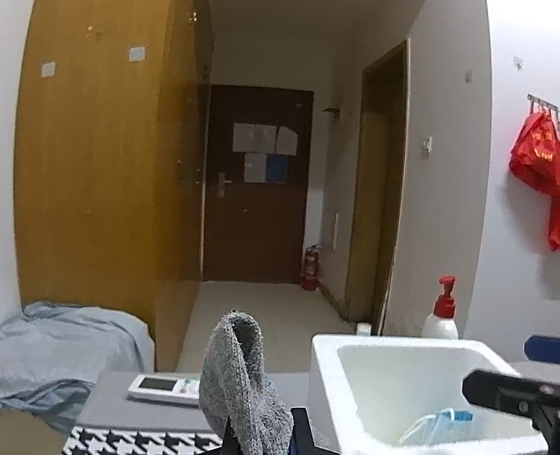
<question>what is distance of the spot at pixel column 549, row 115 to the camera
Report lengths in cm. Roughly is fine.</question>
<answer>roughly 135 centimeters</answer>
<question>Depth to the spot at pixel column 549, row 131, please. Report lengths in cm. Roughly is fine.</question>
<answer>roughly 131 centimeters</answer>
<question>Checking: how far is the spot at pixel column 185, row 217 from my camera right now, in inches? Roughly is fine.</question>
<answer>roughly 97 inches</answer>
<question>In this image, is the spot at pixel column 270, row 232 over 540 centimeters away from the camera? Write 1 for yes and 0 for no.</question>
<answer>0</answer>
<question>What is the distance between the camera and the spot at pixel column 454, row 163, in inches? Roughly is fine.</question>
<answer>roughly 65 inches</answer>
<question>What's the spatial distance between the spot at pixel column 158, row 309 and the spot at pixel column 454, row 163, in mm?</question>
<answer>roughly 1460 millimeters</answer>
